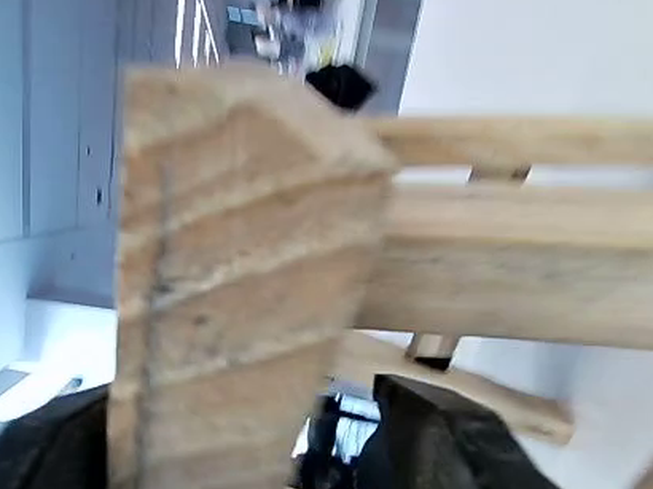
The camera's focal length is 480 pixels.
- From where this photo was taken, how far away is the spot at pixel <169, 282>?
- About 7.1 centimeters
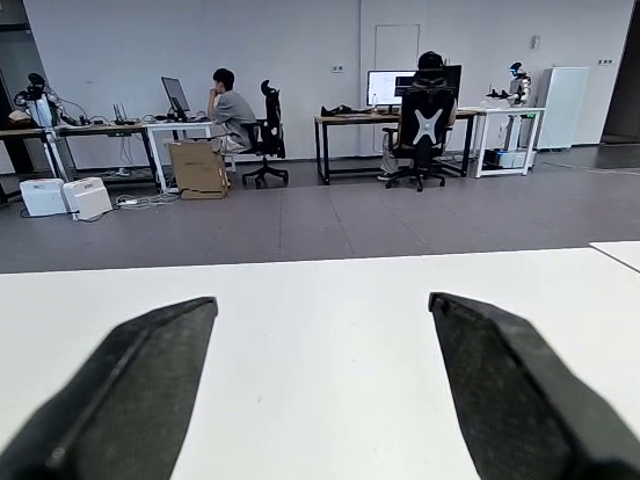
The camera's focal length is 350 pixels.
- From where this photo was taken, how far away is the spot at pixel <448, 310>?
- About 8.7 centimeters
